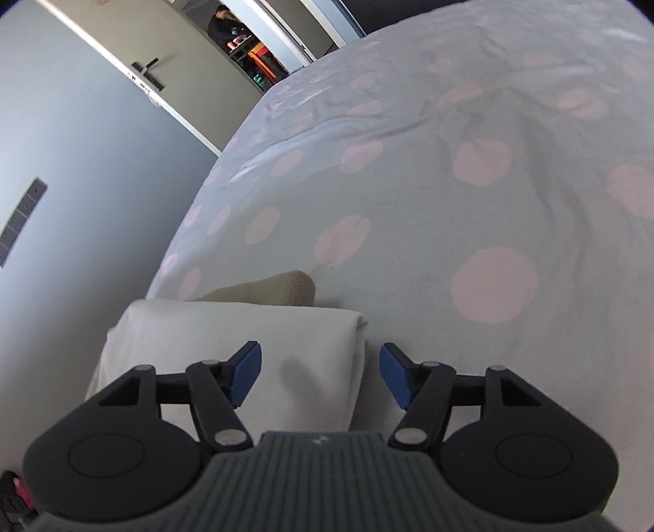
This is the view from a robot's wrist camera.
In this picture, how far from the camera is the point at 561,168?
212 millimetres.
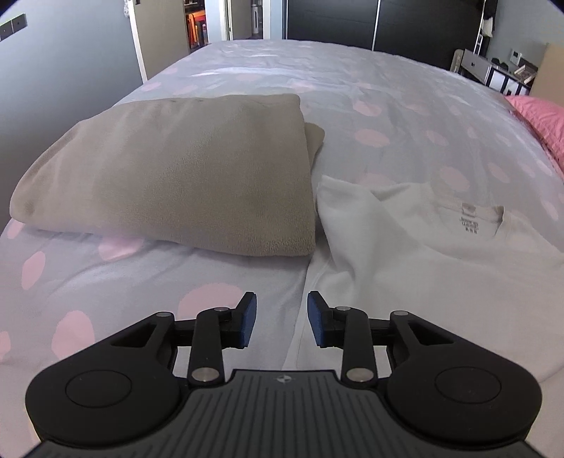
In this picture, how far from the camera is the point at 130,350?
62 millimetres.
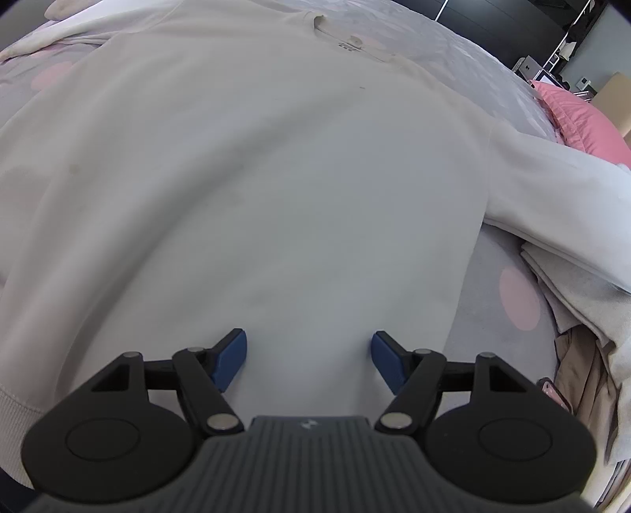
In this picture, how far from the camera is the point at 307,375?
160 millimetres.
